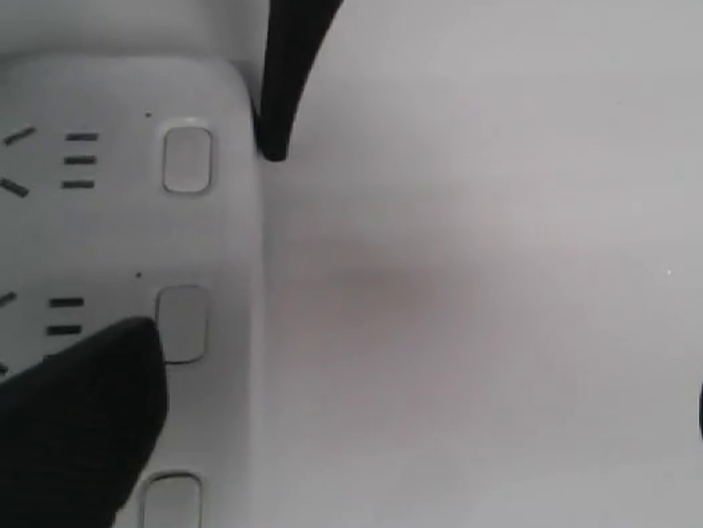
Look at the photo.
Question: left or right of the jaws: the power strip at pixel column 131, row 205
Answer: left

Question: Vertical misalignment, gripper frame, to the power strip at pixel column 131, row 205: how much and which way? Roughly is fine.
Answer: up 2 cm

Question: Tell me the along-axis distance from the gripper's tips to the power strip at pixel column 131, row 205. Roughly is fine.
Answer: approximately 5 cm

